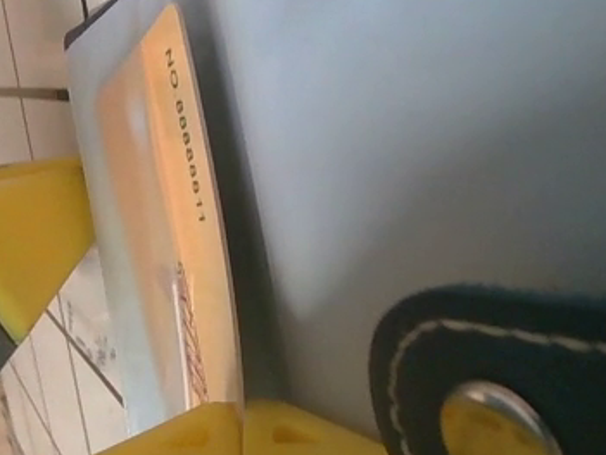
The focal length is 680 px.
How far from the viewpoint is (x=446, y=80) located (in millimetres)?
63

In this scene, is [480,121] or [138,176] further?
[138,176]

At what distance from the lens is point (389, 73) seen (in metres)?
0.069

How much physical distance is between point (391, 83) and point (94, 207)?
0.314 feet

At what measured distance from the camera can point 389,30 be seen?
0.221 feet

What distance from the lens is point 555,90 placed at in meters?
0.056

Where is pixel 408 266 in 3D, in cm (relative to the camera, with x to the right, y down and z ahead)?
(1.1, 0.4, 7.2)

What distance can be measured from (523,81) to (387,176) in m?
0.018

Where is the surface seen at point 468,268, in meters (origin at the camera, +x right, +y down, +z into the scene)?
(0.015, 0.004, 0.066)

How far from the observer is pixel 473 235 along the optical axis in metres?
0.065

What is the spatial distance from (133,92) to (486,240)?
6.8cm

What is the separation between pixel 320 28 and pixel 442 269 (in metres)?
0.029

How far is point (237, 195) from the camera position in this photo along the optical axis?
9.7 centimetres

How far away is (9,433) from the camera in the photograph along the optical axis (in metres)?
0.624

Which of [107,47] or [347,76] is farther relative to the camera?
[107,47]

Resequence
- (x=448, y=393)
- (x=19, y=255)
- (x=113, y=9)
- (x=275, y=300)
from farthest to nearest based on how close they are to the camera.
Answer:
(x=19, y=255), (x=113, y=9), (x=275, y=300), (x=448, y=393)

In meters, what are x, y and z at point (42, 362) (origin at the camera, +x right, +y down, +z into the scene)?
(-0.139, 0.073, 0.356)

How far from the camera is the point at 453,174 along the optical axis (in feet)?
0.214

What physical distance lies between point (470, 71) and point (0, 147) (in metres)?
0.298

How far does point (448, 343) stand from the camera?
54mm

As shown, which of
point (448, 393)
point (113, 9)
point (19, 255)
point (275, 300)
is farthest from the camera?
point (19, 255)

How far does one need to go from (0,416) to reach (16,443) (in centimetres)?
5.6

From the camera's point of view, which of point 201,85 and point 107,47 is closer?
point 201,85
